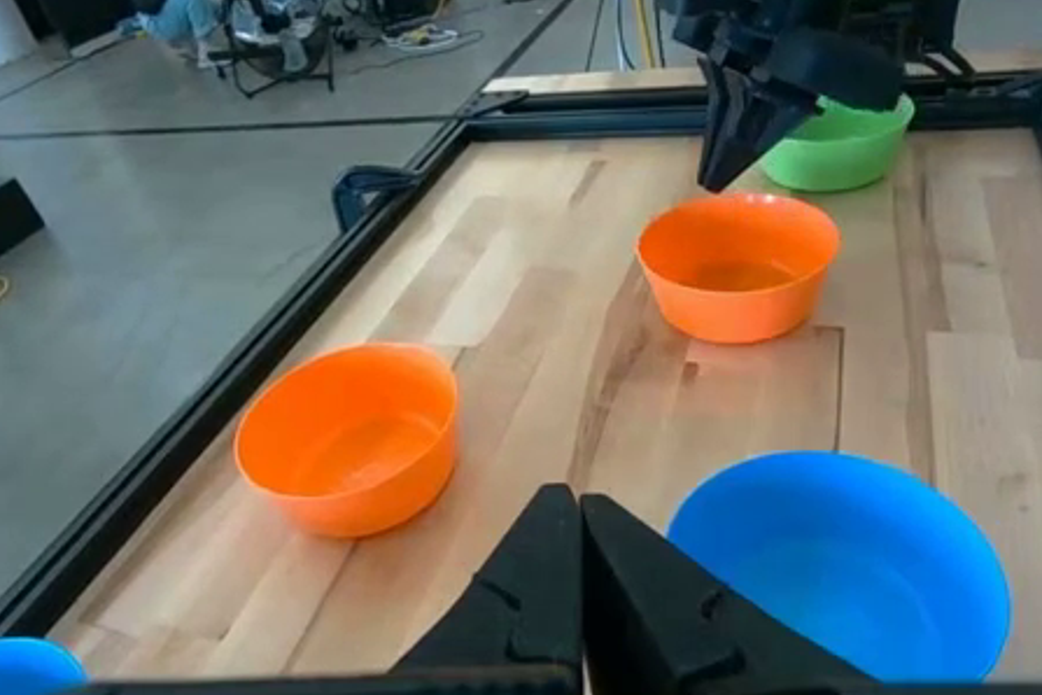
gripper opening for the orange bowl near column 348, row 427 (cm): 11.5
